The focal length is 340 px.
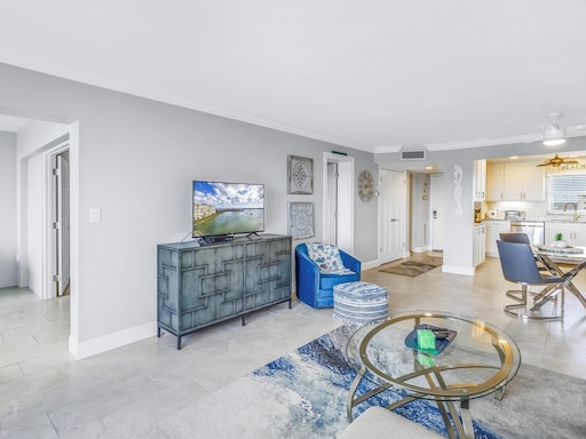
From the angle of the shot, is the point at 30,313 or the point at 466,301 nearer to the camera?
the point at 30,313

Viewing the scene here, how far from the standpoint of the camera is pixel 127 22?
2028 mm

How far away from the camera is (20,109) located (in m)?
2.49

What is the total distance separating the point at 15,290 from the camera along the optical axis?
188 inches

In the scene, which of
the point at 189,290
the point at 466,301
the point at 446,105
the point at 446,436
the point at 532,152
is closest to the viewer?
the point at 446,436

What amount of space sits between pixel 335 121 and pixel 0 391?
424 cm

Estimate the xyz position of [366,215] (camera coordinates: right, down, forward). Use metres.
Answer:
(1.42, -0.07, 6.53)

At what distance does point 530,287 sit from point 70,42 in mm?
6560

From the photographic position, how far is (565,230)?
7231 millimetres

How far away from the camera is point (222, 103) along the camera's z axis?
3615mm

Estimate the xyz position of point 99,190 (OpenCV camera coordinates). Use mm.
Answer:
(-1686, -252, 2886)

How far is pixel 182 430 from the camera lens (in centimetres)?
191

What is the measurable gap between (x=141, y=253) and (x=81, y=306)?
2.16ft

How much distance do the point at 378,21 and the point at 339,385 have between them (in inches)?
95.0

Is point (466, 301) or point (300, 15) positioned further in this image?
point (466, 301)

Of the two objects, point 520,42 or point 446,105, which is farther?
point 446,105

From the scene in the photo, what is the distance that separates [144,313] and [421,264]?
5.64 meters

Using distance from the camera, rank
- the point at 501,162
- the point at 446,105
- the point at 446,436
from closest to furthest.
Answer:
the point at 446,436, the point at 446,105, the point at 501,162

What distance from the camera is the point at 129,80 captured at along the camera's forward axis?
9.64 feet

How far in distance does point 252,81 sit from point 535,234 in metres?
7.41

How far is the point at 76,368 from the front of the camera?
8.61 feet

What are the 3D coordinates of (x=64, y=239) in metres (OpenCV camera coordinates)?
(-3.16, 0.28, 4.57)

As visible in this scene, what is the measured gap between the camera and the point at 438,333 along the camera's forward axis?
235cm
